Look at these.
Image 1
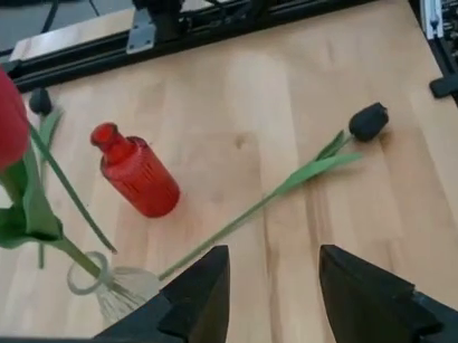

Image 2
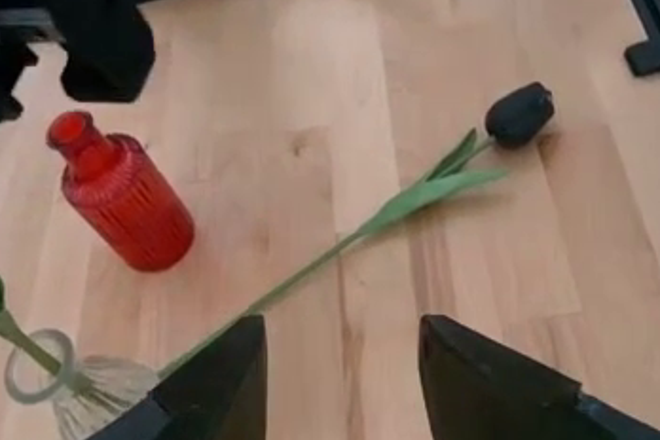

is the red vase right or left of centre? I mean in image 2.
Left.
